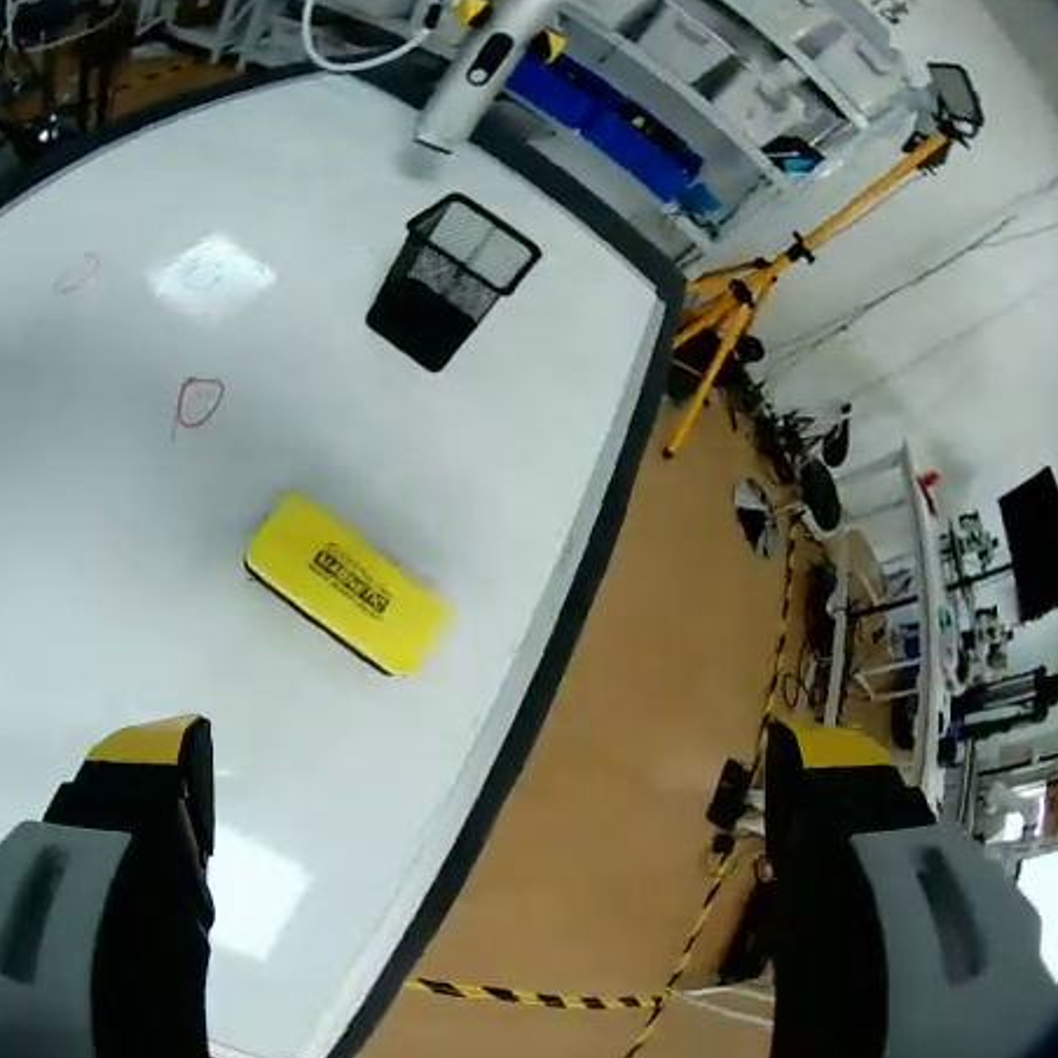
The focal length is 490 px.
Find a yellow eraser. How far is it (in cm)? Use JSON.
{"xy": [307, 555], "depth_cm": 24.1}
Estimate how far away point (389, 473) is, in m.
0.309
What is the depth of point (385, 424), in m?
0.320
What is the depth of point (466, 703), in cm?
28.3
